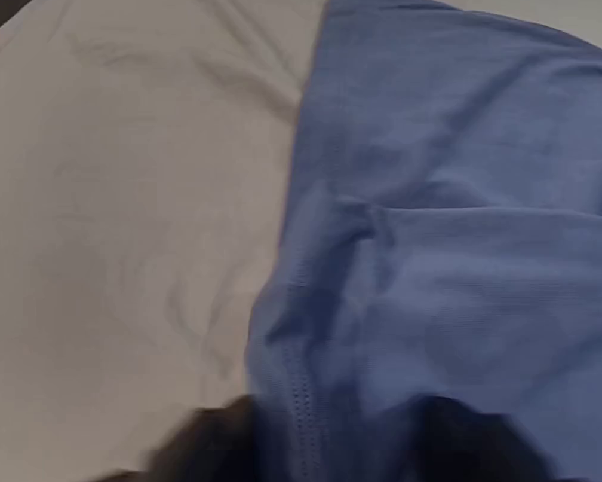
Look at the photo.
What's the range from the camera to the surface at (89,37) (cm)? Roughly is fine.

~26 centimeters

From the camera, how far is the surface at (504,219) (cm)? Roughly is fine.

~16 centimeters

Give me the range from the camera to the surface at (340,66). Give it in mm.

~217 millimeters

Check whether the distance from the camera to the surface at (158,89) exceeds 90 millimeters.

yes

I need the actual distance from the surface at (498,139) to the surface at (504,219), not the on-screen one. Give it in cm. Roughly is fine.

~6 centimeters

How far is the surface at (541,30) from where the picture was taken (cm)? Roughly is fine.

~23 centimeters

